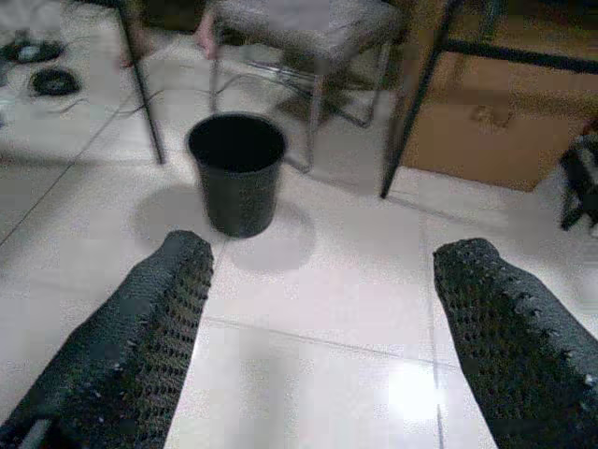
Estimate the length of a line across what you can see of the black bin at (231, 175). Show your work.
Real size ≈ 19.1 cm
Endpoints: (202, 184), (282, 161)
Size in the image = √((282 − 202)² + (184 − 161)²) = 83 px
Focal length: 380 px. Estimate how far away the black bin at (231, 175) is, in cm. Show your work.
Depth = focal length × real size / size in the image = 380 × 19.1 / 83 = 87.4 cm
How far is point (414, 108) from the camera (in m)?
0.87
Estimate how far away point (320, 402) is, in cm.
72.8
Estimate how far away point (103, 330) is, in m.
0.06
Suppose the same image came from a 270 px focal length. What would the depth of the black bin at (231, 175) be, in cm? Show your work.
Depth = focal length × real size / size in the image = 270 × 19.1 / 83 = 62.1 cm
